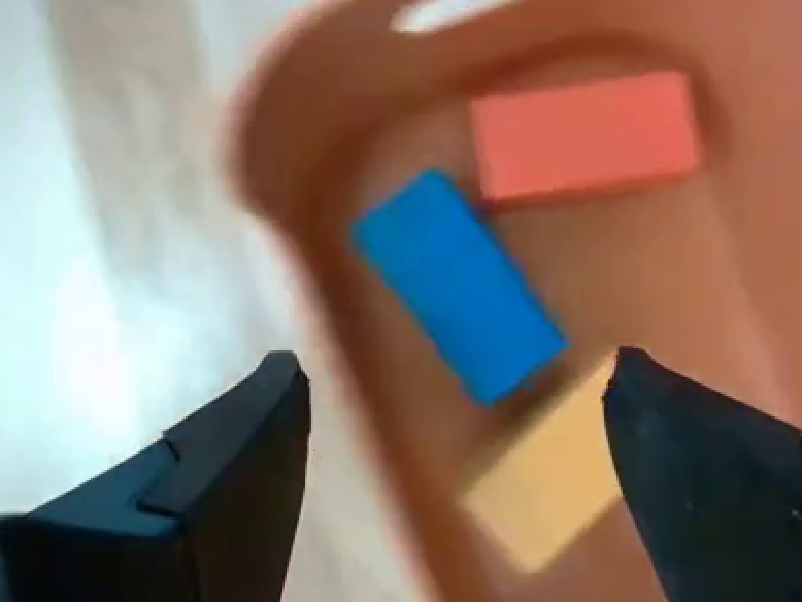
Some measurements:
Cropping steadily from the left border, which object starts losing pixels first: the blue block at (454, 285) or the salmon block at (584, 137)? The blue block.
To spot the orange block at (541, 481) near the beginning of an edge-to-edge sweep of the photo, should the sweep begin at the left or right edge? Right.
If the camera pans steadily, which direction, right or left, keeps the orange block at (541, 481) in view the longest? Right.
